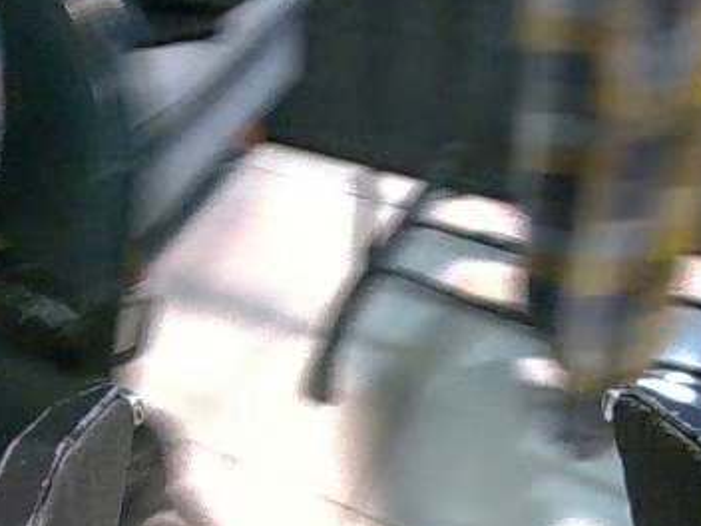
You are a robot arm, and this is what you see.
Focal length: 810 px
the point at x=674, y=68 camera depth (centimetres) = 61.4
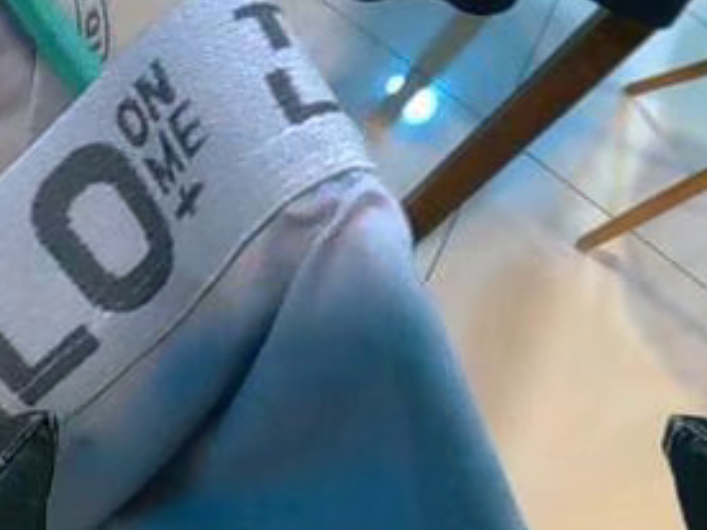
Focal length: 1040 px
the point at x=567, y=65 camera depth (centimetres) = 90.7
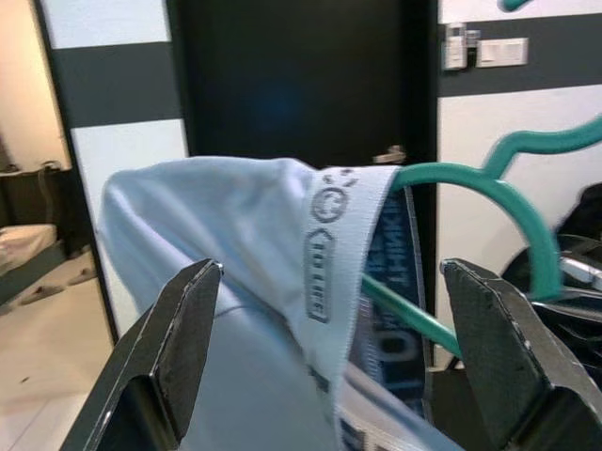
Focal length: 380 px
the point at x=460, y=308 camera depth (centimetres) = 10.0
